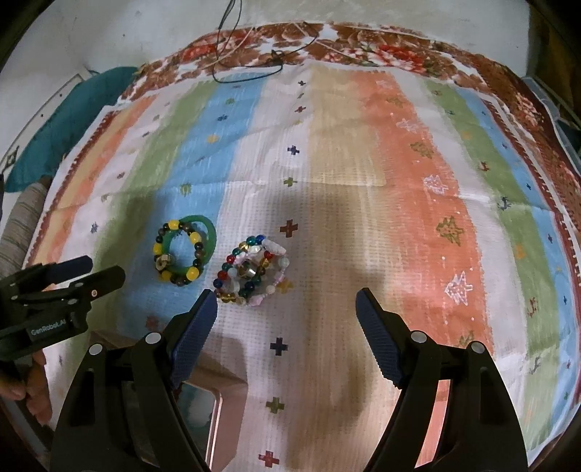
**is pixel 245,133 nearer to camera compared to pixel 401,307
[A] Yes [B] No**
B

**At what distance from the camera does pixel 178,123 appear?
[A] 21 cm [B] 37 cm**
B

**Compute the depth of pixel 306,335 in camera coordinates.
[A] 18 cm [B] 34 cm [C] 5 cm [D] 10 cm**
A

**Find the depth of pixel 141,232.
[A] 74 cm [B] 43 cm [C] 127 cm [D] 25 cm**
D

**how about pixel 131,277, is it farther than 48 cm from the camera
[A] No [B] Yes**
A

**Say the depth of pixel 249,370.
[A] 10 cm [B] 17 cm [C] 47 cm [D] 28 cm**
B

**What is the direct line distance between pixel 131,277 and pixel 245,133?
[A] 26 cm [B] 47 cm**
A

